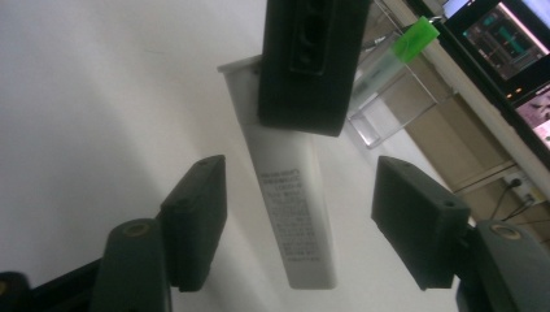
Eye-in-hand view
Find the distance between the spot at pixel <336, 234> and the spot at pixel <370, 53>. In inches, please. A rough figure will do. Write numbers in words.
Eight inches.

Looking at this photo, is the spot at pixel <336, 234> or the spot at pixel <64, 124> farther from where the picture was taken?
The spot at pixel <336, 234>.

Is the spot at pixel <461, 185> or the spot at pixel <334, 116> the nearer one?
The spot at pixel <334, 116>.

